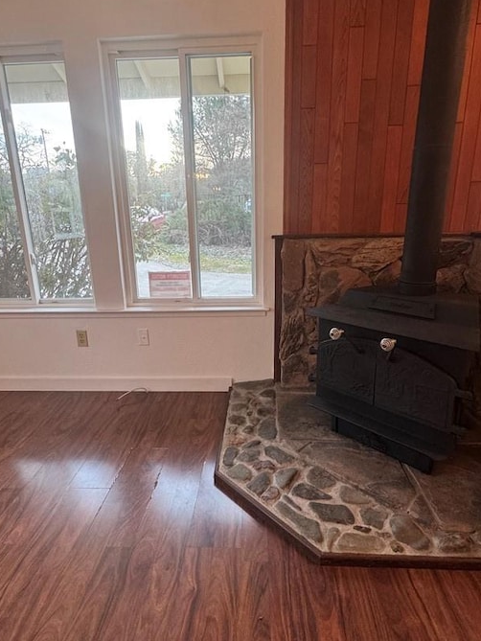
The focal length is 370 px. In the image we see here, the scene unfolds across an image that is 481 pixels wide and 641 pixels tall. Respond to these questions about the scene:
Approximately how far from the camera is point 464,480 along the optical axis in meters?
1.60

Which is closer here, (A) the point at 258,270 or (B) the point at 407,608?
(B) the point at 407,608

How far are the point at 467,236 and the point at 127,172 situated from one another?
2057mm

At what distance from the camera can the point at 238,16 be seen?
1.94m

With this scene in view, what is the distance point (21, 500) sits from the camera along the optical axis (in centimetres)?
163

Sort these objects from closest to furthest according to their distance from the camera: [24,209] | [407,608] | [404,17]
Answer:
[407,608]
[404,17]
[24,209]

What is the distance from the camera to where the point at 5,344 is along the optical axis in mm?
2549

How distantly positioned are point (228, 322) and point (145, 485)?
1092 millimetres

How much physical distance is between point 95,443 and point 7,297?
51.2 inches

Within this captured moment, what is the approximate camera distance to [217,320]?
2412 millimetres

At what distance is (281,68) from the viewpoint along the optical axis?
1.97 m

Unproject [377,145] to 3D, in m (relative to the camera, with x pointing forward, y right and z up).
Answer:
(2.03, 0.77, 0.98)

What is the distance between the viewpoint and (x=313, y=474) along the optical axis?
164cm

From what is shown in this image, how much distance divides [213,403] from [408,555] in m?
1.35

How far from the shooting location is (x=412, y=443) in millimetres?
1625

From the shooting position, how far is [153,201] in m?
2.32

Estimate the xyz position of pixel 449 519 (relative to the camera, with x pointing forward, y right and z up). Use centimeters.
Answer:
(142, 80, -76)

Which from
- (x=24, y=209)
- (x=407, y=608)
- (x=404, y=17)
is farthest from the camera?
(x=24, y=209)

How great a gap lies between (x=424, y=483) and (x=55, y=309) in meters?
2.36

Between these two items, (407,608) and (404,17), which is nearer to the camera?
(407,608)

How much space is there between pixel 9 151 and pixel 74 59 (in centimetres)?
71

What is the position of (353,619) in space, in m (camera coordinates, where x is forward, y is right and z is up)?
(1.15, 0.35, -0.92)

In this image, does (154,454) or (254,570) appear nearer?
(254,570)
